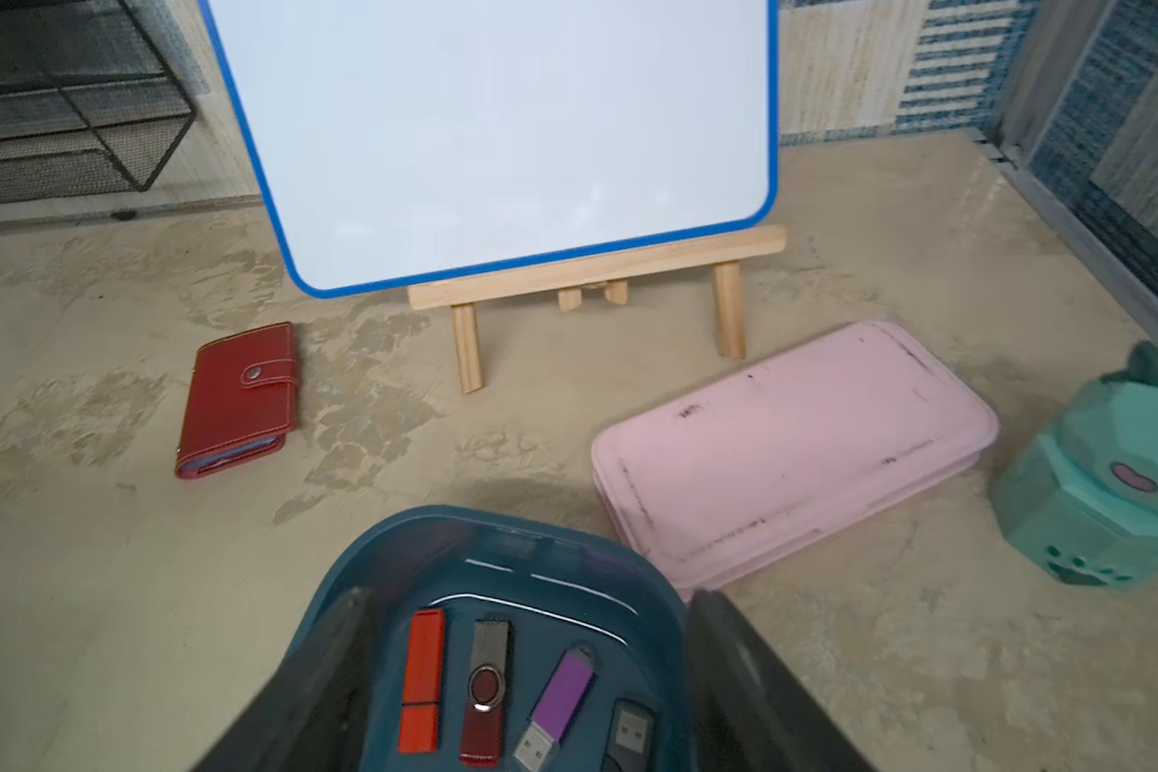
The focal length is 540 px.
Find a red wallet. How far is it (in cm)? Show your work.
Pixel: (239, 396)
Endpoints: (232, 466), (253, 329)
Apparent size = sqrt((253 - 232)^2 + (466 - 329)^2) = 139 px
Real size: about 10.6 cm
Depth = focal length * real size / apparent size = 540 * 10.6 / 139 = 41.2 cm
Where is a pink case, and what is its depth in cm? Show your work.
Pixel: (793, 442)
Endpoints: (617, 530), (951, 371)
Apparent size = sqrt((951 - 617)^2 + (530 - 371)^2) = 370 px
Real size: about 20.5 cm
Depth = focal length * real size / apparent size = 540 * 20.5 / 370 = 29.9 cm
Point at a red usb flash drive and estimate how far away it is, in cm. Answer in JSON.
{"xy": [422, 680], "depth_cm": 25.7}
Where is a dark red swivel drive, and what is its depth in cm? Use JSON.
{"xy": [484, 689], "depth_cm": 24.9}
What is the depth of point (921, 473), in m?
0.268
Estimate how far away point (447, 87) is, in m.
0.297
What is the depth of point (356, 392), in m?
0.399
